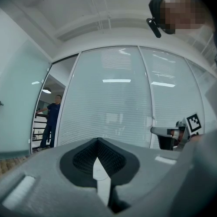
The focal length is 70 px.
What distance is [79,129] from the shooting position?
2.247ft

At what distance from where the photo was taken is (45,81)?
3.510 ft

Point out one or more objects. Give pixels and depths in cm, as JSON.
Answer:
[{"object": "person", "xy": [51, 120], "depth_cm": 130.8}]

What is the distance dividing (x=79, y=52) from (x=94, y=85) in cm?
96.4

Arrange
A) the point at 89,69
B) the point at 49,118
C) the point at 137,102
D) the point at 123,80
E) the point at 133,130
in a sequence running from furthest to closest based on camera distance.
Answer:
the point at 49,118 → the point at 89,69 → the point at 123,80 → the point at 137,102 → the point at 133,130

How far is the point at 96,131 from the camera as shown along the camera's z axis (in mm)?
663

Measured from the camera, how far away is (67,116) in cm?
73.5

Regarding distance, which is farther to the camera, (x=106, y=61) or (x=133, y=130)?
(x=106, y=61)

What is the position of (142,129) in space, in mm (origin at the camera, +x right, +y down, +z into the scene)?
(344, 204, 622)

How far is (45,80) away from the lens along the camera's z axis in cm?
106.6

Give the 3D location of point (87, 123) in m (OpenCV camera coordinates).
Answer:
(-0.226, 0.173, 0.691)

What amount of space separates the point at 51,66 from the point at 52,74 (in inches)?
9.09

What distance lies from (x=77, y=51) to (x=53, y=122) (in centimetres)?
183.2

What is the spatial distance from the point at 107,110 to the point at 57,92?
2067mm

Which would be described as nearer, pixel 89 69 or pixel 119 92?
pixel 119 92

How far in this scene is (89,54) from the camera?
0.958m

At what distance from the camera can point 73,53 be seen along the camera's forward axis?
102.0 centimetres

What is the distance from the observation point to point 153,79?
718mm
